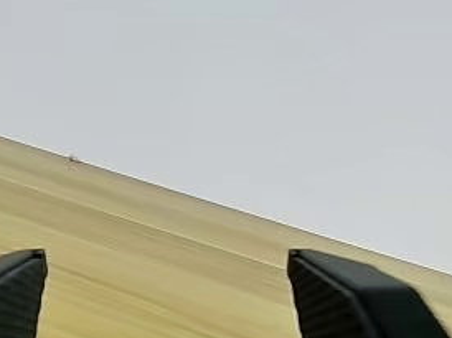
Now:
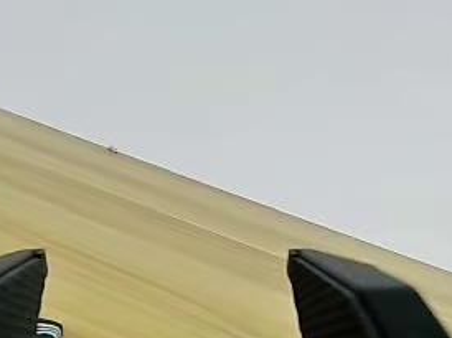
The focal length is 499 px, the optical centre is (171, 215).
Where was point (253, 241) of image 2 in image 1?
[216, 242]
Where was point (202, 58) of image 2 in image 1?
[156, 66]
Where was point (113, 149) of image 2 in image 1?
[74, 158]
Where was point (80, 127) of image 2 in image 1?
[39, 139]
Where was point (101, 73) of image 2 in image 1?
[58, 84]
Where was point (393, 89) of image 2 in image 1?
[340, 90]
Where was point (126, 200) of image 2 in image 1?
[88, 208]
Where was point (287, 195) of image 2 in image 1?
[247, 196]
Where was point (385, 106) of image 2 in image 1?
[333, 106]
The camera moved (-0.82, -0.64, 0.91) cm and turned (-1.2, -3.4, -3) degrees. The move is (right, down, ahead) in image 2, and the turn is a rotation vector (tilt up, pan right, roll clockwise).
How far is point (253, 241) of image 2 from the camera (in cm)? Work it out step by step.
In image 1: (216, 242)
Lens distortion: small
Corrected for the turn = (216, 242) rotated by (1.2, 3.4, 3) degrees = (245, 235)
Disparity in x = 245 − 253 = -8 px, too small to triangulate
Depth ≈ 51.5 cm
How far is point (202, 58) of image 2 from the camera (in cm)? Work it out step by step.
In image 1: (156, 66)
Lens distortion: small
Corrected for the turn = (156, 66) rotated by (1.2, 3.4, 3) degrees = (194, 55)
Disparity in x = 194 − 202 = -8 px, too small to triangulate
Depth ≈ 58.0 cm
